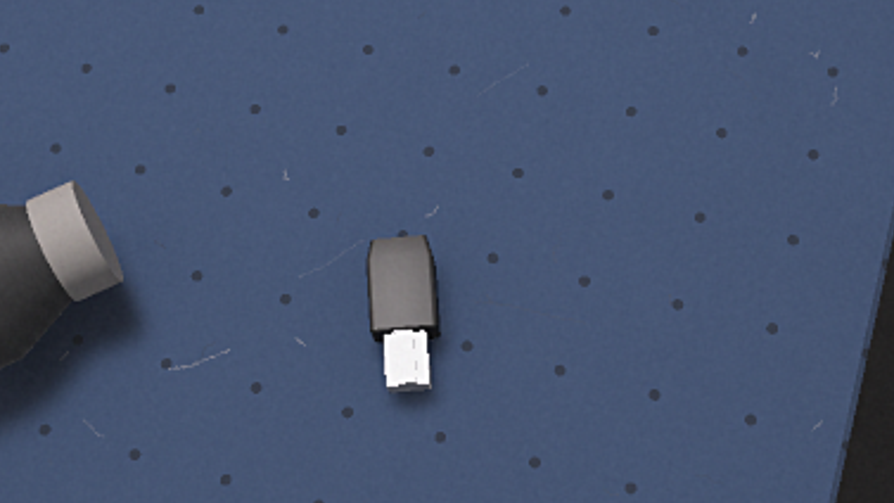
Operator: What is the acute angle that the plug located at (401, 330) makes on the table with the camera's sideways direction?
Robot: 86°
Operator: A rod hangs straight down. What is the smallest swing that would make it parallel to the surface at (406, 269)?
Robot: 90°
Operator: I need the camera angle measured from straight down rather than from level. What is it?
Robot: 20°
